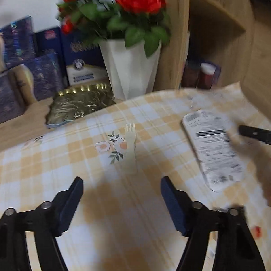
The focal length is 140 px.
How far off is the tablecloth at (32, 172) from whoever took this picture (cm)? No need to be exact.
18 cm
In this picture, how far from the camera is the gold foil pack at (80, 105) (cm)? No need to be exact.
38 cm
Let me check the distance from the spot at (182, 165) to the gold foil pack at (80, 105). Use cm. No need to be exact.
33 cm
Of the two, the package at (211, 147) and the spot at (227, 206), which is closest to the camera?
the spot at (227, 206)
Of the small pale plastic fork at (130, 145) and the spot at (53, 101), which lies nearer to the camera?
the small pale plastic fork at (130, 145)
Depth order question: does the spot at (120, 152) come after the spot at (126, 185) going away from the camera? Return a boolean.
true
